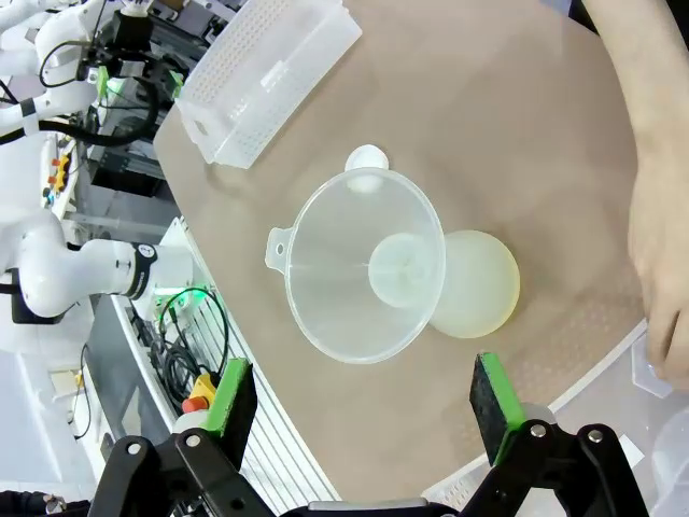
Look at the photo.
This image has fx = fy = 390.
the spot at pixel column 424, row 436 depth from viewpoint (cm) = 38.5
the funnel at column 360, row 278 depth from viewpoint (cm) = 24.6
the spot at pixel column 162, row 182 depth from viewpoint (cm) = 237.8
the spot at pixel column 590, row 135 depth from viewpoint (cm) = 32.1
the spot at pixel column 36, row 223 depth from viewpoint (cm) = 55.8
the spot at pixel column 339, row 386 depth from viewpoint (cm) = 44.8
